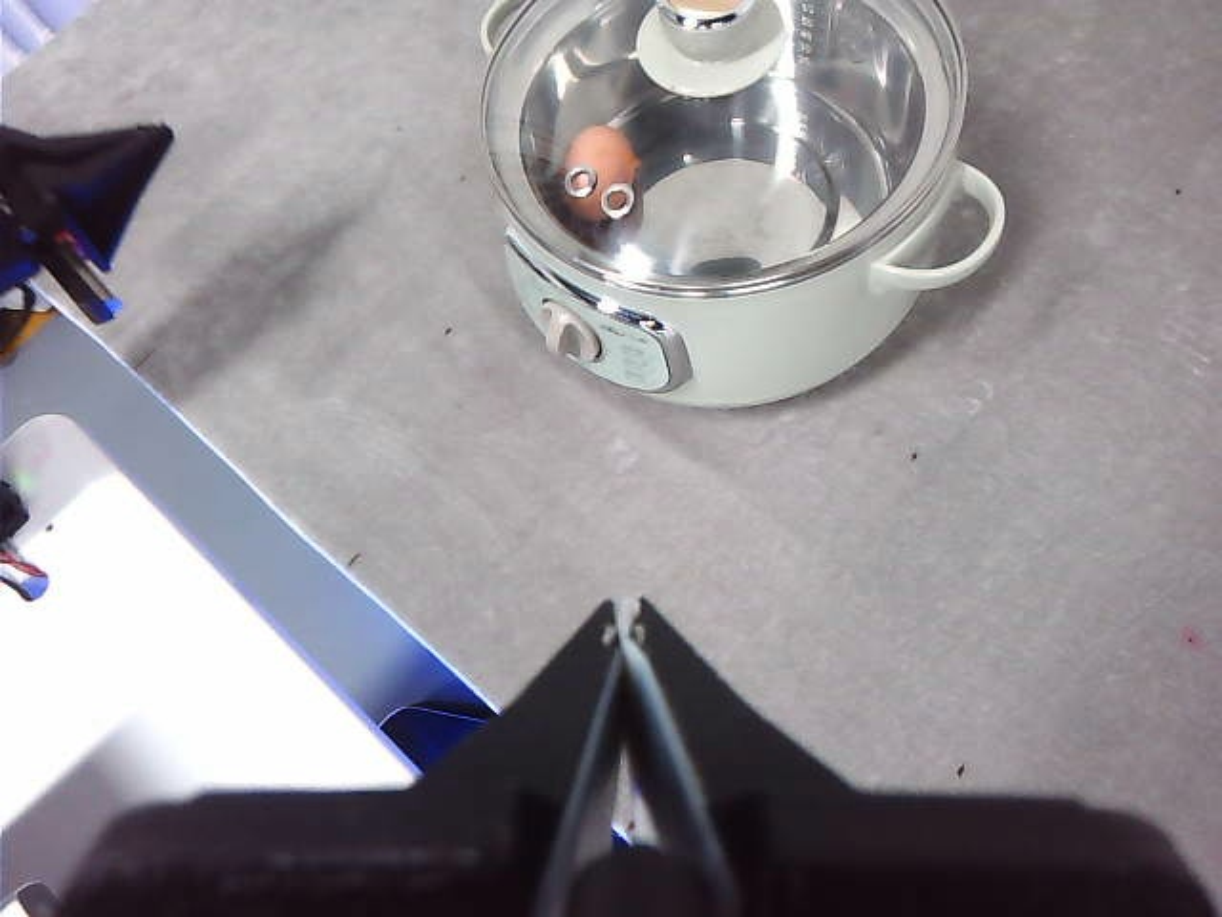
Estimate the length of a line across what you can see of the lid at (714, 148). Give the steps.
Actual size: about 22.8 cm
Endpoints: (489, 148), (953, 148)
Apparent size = 953 - 489 = 464 px
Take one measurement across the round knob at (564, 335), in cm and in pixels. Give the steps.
Actual size: about 3.6 cm
Endpoints: (542, 313), (591, 361)
Apparent size = sqrt((591 - 542)^2 + (361 - 313)^2) = 69 px
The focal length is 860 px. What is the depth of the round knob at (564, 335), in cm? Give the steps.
Distance from the camera = focal length * actual size / apparent size = 860 * 3.6 / 69 = 44.9 cm
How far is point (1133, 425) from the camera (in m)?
0.47
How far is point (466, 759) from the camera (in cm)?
8.4
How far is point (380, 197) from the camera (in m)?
0.61
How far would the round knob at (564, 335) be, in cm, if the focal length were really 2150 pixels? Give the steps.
Distance from the camera = focal length * actual size / apparent size = 2150 * 3.6 / 69 = 112.2 cm
